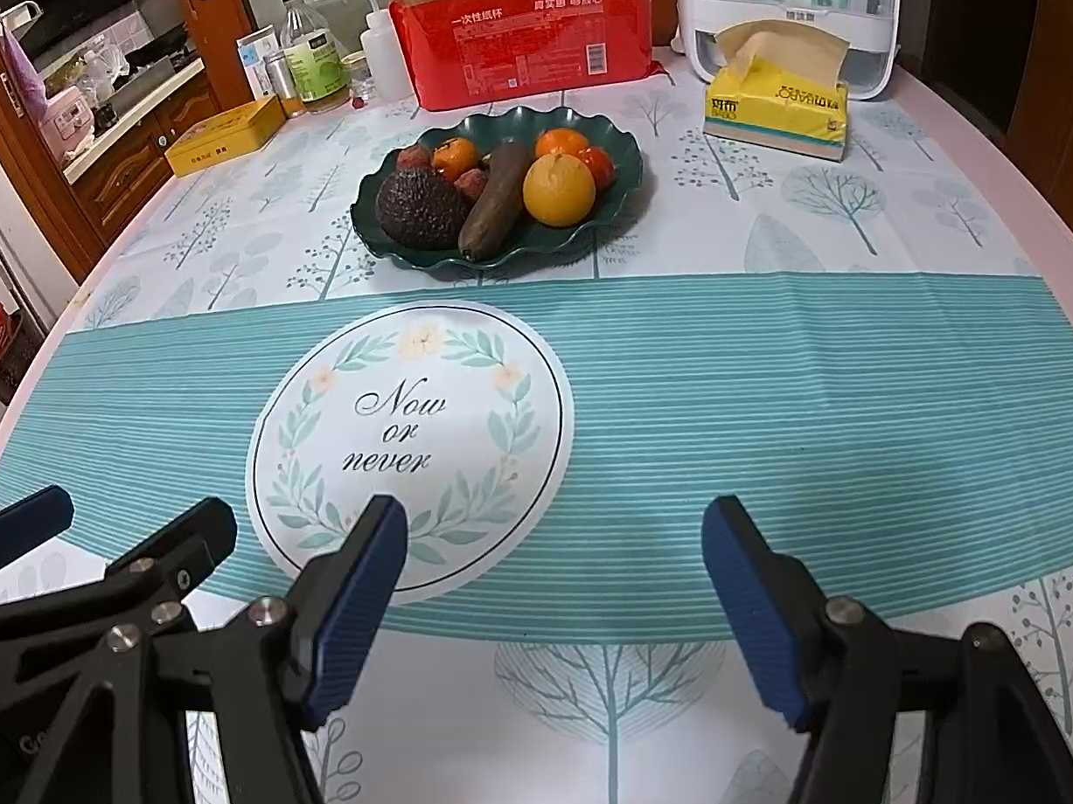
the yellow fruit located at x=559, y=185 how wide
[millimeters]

It's about 51 millimeters across.

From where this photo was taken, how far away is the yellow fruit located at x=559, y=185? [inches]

I'd estimate 13.8 inches.

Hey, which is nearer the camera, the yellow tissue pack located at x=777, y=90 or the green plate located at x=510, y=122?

The yellow tissue pack is in front.

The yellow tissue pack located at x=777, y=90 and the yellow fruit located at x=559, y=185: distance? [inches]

It's about 9.5 inches.

